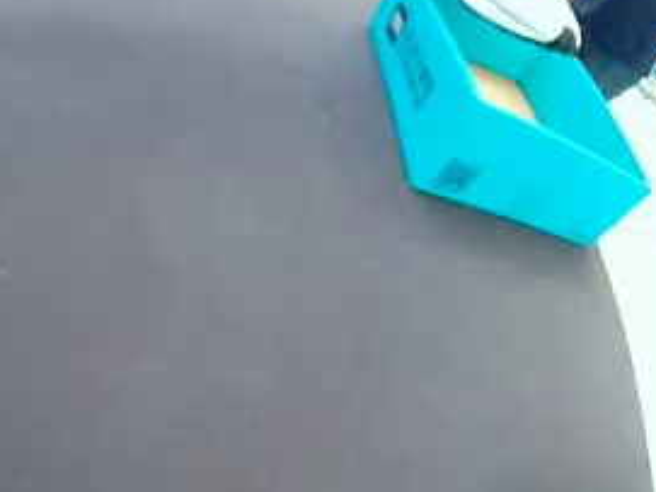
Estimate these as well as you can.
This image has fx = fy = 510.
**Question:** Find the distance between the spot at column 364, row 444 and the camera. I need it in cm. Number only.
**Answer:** 37.6

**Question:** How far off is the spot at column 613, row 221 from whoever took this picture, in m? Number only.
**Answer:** 0.612

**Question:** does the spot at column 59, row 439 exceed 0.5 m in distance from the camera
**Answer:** No.

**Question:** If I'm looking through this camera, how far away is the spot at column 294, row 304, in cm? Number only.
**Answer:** 42.3

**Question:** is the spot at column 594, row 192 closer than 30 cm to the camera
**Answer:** No.

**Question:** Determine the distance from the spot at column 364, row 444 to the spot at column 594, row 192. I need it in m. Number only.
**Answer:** 0.421

